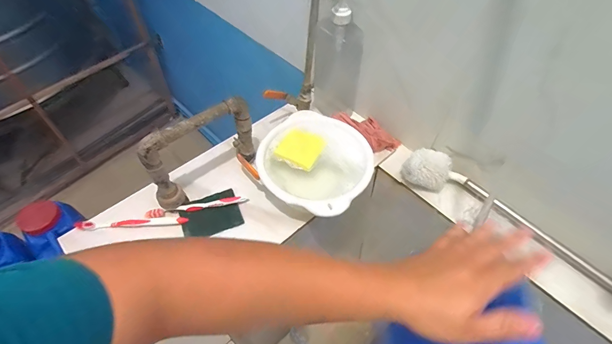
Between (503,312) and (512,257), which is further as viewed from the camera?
(512,257)

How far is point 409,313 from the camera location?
0.319 metres

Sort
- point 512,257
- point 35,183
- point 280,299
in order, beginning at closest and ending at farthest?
point 280,299 → point 512,257 → point 35,183

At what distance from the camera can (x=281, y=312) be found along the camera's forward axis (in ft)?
0.897

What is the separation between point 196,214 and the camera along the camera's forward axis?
1.951 ft

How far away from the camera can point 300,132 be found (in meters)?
0.624

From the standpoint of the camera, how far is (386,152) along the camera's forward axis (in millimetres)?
702

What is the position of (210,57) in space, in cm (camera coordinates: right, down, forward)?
(-46.8, -56.0, 161.6)

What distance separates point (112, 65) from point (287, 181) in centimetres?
133.0

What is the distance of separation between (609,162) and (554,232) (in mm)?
132

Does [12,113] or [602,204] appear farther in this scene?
[12,113]

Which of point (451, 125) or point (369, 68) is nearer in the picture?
point (451, 125)

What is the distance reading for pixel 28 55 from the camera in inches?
52.48

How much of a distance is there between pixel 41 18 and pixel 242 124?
133.5 centimetres

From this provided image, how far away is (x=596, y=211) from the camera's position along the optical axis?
50.5 centimetres

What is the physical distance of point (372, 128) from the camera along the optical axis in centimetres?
70.6

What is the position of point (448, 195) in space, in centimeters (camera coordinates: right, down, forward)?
(27.0, 4.5, 62.6)

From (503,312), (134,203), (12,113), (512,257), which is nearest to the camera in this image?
(503,312)

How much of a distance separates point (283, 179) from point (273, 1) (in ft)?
3.660

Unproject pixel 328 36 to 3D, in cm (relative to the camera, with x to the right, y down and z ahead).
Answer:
(4.5, -27.5, 66.9)

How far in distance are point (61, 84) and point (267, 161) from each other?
1.315m

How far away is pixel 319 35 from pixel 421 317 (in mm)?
562

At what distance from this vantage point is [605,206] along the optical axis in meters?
0.498
